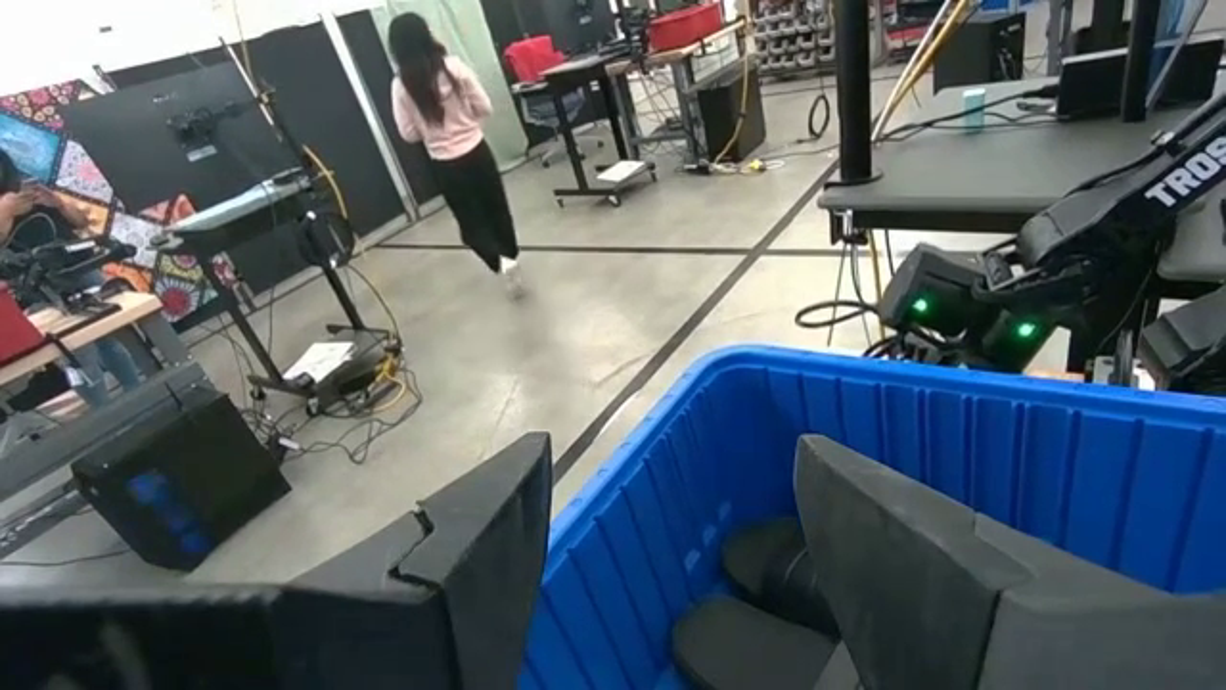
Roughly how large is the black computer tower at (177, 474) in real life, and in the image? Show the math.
Real size ≈ 53.2 cm
Edge pixels: (134, 420), (227, 537)
Size in the image = √((227 − 134)² + (537 − 420)²) = 149 px
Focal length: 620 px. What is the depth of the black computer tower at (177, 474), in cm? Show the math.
Distance from the camera = focal length × real size / size in the image = 620 × 53.2 / 149 = 221.4 cm
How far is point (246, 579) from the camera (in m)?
2.10
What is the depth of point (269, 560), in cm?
215.0
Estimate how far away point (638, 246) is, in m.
3.57
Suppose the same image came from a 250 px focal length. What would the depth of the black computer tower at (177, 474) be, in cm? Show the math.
Distance from the camera = focal length × real size / size in the image = 250 × 53.2 / 149 = 89.3 cm
